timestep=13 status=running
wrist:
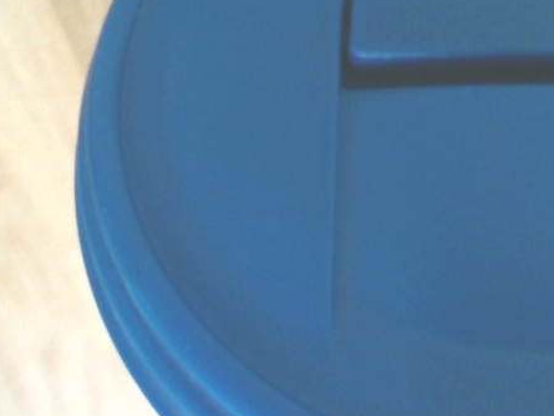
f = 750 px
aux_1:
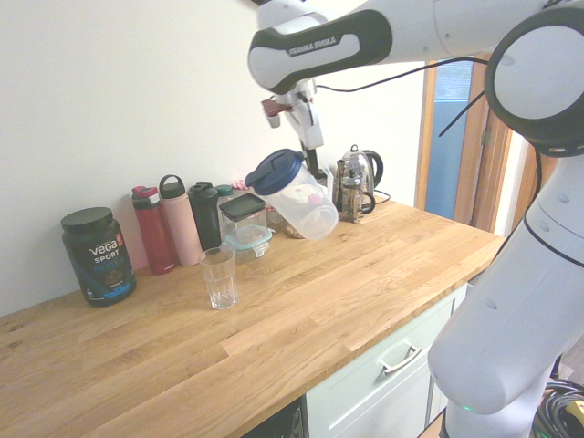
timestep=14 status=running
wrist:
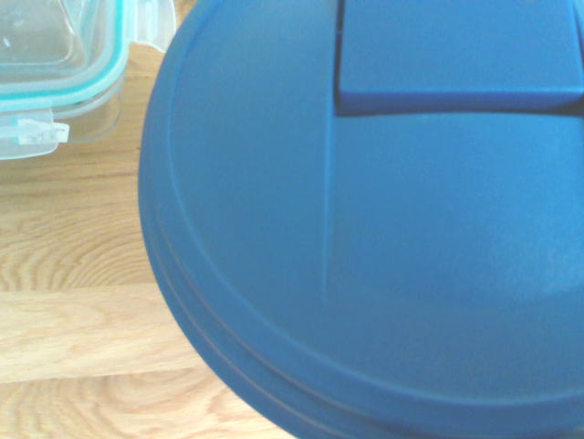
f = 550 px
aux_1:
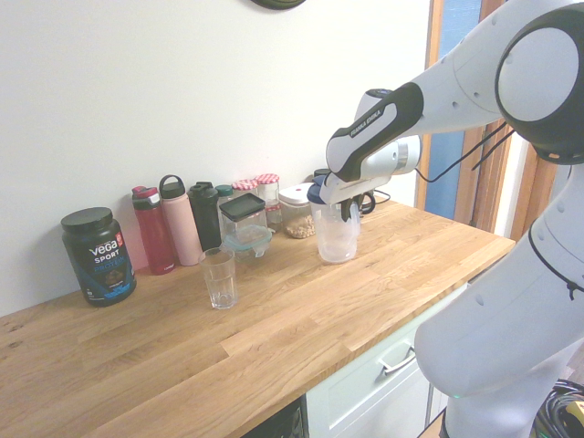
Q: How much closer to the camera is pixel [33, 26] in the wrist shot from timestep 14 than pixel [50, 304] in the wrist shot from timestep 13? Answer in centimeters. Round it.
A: 8cm
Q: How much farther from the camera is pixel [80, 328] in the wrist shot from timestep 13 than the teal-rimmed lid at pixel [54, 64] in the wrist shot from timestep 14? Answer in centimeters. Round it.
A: 10cm
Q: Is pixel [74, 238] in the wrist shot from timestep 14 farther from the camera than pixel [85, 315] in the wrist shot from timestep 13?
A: no
